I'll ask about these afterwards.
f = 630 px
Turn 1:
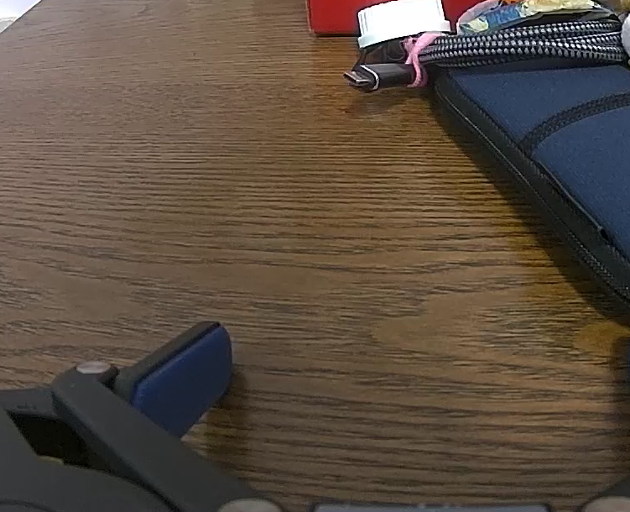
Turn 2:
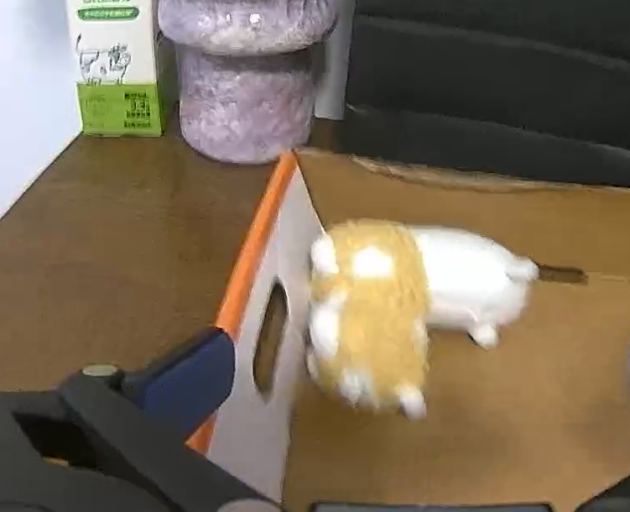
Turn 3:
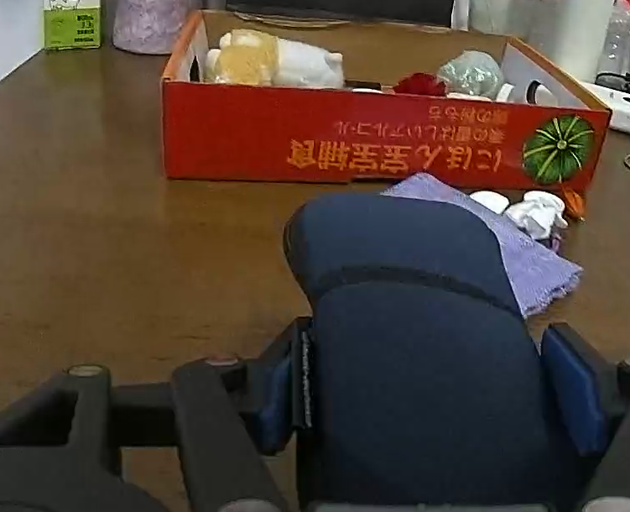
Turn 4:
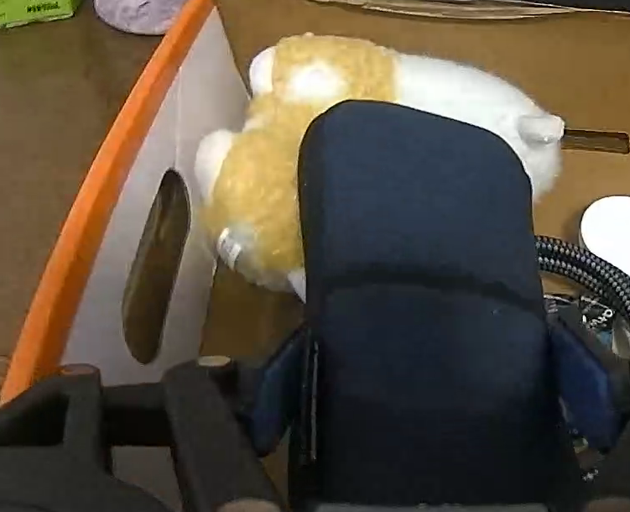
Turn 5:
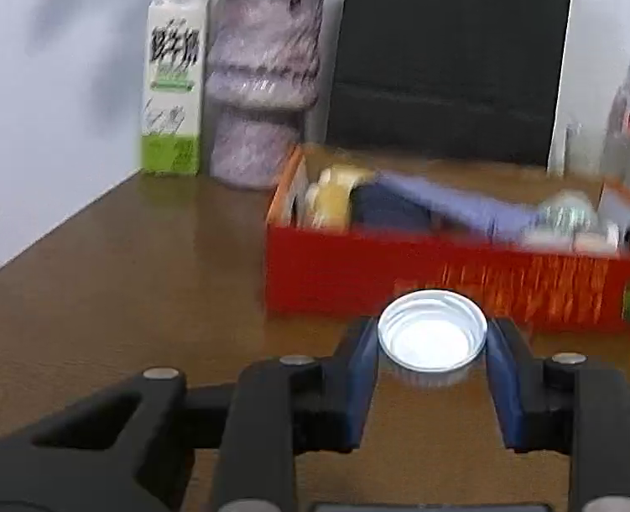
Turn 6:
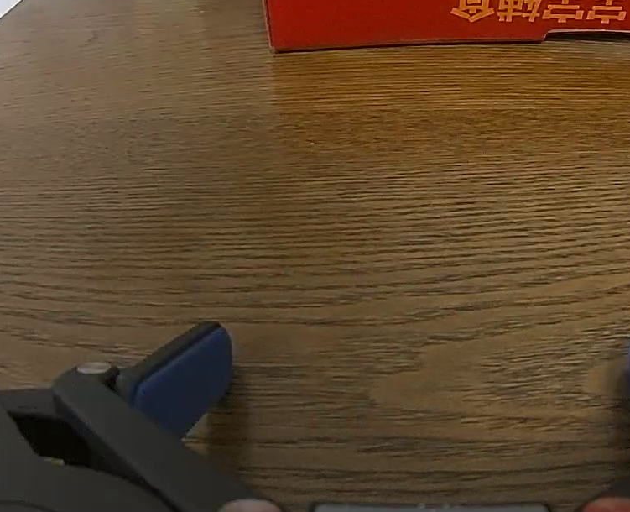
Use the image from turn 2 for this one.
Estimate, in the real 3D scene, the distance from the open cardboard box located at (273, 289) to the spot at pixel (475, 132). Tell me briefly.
About 7.7 in, straight-line.
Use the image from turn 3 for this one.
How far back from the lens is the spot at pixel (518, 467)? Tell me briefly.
Estimated at 4.4 in.
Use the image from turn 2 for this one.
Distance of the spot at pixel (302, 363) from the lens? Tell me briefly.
I'd say 12.8 in.
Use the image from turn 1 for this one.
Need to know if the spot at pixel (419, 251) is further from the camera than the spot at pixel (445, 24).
no
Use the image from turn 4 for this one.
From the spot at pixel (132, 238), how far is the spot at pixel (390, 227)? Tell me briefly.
About 2.8 in apart.
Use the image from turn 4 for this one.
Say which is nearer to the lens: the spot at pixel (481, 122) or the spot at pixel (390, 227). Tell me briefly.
Closer: the spot at pixel (390, 227)
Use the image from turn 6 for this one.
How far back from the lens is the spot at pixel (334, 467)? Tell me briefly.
It's about 5.5 in away.
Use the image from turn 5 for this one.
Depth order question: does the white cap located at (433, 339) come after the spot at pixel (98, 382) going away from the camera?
no
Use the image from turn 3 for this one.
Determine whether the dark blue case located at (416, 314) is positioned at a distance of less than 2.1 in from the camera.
no
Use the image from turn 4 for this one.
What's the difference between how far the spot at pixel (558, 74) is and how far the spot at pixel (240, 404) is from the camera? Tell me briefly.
Looks like 5.4 in.
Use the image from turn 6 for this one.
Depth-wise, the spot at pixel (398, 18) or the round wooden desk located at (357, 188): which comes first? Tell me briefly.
The round wooden desk located at (357, 188) is nearer.
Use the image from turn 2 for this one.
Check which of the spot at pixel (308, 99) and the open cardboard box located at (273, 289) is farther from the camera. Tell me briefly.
The more distant is the spot at pixel (308, 99).
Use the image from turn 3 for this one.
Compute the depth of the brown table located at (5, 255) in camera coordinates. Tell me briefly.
The depth is 13.4 in.
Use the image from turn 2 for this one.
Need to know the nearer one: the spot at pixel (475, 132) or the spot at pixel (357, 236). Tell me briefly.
I'd say the spot at pixel (357, 236).
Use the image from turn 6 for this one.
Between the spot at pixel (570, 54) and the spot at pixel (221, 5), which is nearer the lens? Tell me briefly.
The spot at pixel (570, 54), it seems.
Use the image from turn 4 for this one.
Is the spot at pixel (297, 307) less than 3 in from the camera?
no
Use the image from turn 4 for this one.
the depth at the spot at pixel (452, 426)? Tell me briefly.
Depth: 4.9 in.
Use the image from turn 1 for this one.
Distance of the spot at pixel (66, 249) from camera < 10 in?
yes
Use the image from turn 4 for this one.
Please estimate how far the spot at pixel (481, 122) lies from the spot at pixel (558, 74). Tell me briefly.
~2.4 in
